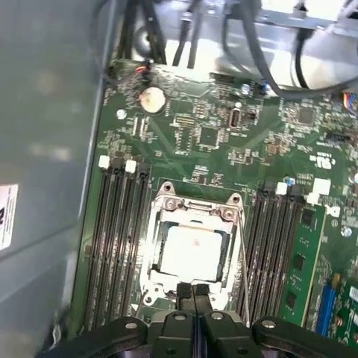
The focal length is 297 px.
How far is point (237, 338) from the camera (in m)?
0.10
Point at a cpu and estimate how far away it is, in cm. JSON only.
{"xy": [193, 249], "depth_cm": 23.2}
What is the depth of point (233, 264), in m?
0.24
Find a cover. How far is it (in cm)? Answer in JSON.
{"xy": [195, 210], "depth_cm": 23.4}
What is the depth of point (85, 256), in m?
0.24
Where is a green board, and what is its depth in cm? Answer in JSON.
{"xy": [237, 141], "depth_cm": 23.7}
